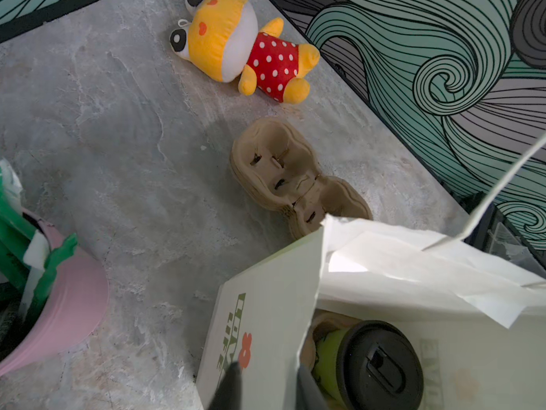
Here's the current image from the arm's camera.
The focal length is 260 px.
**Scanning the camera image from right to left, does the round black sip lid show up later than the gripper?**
No

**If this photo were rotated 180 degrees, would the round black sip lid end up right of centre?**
No

